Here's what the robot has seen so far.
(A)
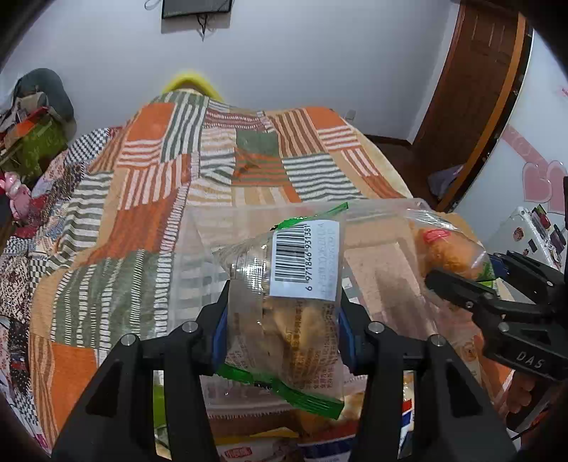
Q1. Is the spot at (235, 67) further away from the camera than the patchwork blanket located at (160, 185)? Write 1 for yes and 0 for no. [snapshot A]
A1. 1

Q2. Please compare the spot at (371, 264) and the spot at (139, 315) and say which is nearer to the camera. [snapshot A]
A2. The spot at (139, 315)

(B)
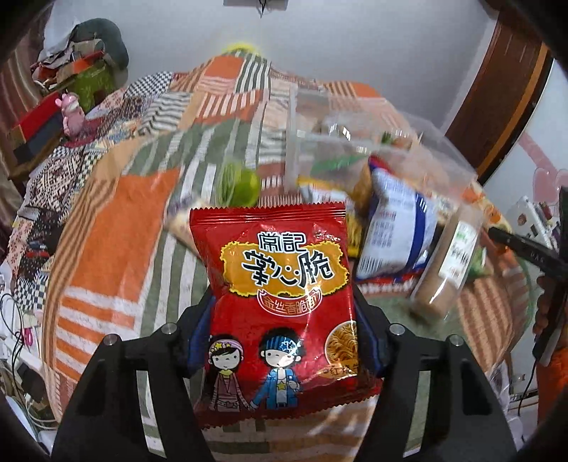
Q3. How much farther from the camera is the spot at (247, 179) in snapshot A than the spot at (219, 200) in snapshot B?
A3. 193mm

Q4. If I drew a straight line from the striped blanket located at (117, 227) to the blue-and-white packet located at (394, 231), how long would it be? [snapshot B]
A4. 286mm

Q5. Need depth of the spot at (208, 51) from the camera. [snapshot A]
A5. 923mm

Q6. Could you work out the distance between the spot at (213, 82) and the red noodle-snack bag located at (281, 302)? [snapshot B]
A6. 686mm

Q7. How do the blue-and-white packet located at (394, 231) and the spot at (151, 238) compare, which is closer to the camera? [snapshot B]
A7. The blue-and-white packet located at (394, 231)

